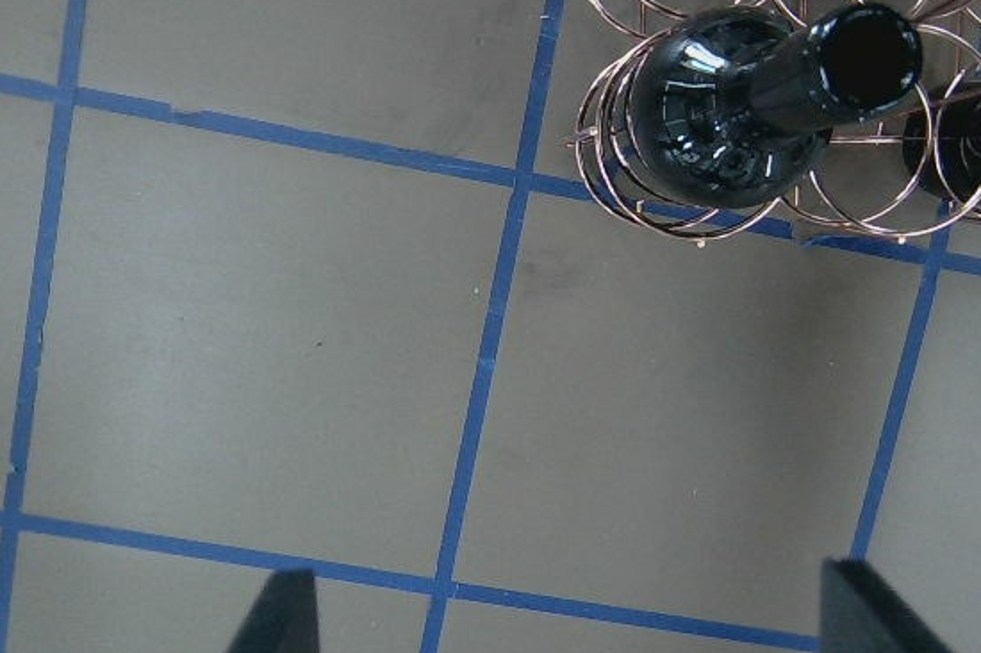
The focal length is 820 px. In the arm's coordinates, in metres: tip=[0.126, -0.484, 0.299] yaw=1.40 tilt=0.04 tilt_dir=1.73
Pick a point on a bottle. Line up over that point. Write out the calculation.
Bottle: at (741, 93)
Where the gripper would land: (504, 338)
Offset right in the image ≈ 0.068 m
Offset up in the image ≈ 0.107 m
Image right, in the arm's axes = (cos(yaw), sin(yaw)) = (cos(1.40), sin(1.40)) = (0.170, 0.985)
Image up, in the arm's axes = (-sin(yaw), cos(yaw)) = (-0.985, 0.170)
Move = offset right · image right + offset up · image up = 0.068 · (0.170, 0.985) + 0.107 · (-0.985, 0.170) = (-0.094, 0.085) m
Target = tip + move = (0.126, -0.484) + (-0.094, 0.085) = (0.032, -0.399) m
Distance to move = √((-0.094)² + 0.085²) = 0.127 m
Lined up before moving (within 0.02 m)? 0.127 ≥ 0.02, so no
